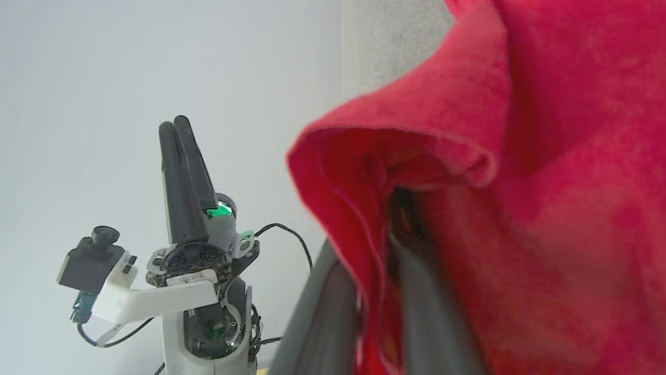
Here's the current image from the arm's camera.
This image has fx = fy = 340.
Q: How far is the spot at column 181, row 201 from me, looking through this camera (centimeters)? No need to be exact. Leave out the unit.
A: 27
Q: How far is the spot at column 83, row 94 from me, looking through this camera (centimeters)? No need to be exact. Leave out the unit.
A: 74
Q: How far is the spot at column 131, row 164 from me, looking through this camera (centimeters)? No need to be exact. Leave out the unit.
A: 73
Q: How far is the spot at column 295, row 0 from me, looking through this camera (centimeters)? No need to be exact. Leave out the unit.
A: 66
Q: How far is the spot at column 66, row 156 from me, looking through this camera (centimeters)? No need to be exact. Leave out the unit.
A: 72
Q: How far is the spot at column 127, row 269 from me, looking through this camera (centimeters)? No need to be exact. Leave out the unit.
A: 28
